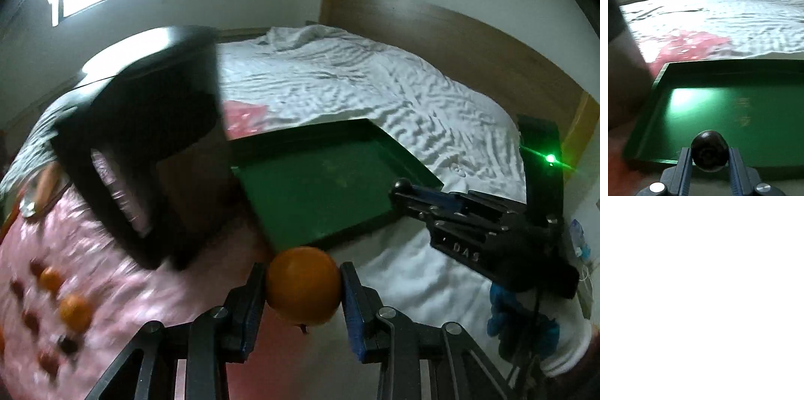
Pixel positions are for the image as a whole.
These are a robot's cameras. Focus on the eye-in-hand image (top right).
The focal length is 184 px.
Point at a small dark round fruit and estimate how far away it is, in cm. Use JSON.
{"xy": [709, 150], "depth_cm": 11.4}
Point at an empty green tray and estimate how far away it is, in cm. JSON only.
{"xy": [744, 99], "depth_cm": 30.1}
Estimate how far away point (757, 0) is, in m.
0.843
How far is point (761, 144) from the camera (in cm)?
23.2
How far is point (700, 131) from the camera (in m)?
0.260
